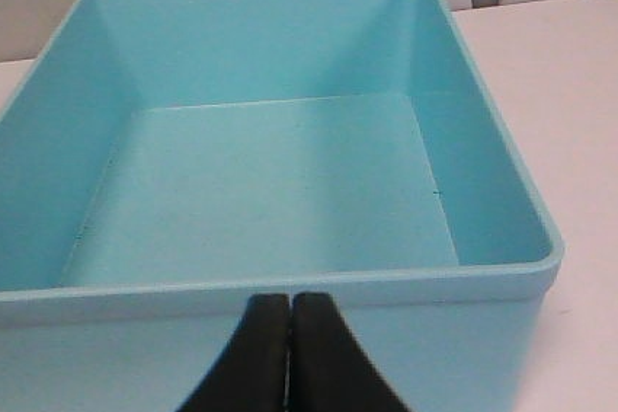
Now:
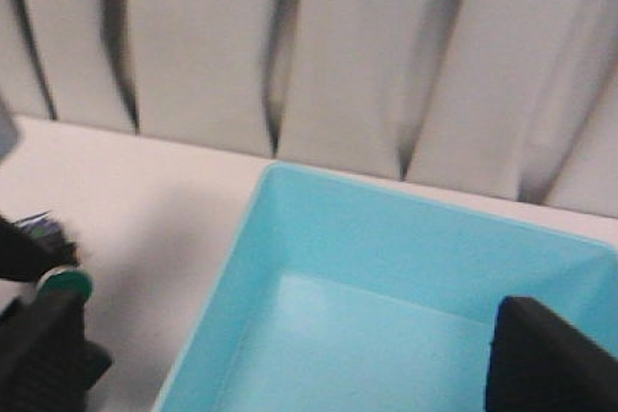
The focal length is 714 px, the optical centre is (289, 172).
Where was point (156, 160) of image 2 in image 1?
[0, 77]
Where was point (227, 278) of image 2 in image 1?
[62, 66]
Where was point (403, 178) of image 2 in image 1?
hidden
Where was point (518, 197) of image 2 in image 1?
hidden
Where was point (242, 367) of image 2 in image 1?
[114, 182]
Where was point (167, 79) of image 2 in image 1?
out of view
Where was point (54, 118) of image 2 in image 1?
out of view
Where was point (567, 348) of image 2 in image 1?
on the gripper
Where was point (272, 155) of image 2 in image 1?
hidden
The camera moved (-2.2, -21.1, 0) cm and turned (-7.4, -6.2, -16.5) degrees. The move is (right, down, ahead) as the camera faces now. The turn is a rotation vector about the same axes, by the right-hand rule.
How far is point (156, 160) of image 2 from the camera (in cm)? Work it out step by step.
Same point in image 1: (0, 77)
Lens distortion: small
Without the rotation = (0, 77) rotated by (7.4, 6.2, 16.5) degrees = (129, -81)
Parallax in y = -81 - 160 = -241 px
Pixels from centre = -81 - 172 = -253 px
Depth = (focal length * move down - pixels from centre * move ahead) / parallax = (714 * (-21.1) - (-253) * 0) / (-241) = (-15065.4 - 0) / (-241) = -15065.4 / (-241) = 62.5 cm
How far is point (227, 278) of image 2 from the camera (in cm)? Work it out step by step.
Same point in image 1: (62, 66)
Lens distortion: small
Without the rotation = (62, 66) rotated by (7.4, 6.2, 16.5) degrees = (190, -76)
Parallax in y = -76 - 278 = -354 px
Pixels from centre = -76 - 172 = -248 px
Depth = (focal length * move down - pixels from centre * move ahead) / parallax = (714 * (-21.1) - (-248) * 0) / (-354) = (-15065.4 - 0) / (-354) = -15065.4 / (-354) = 42.6 cm
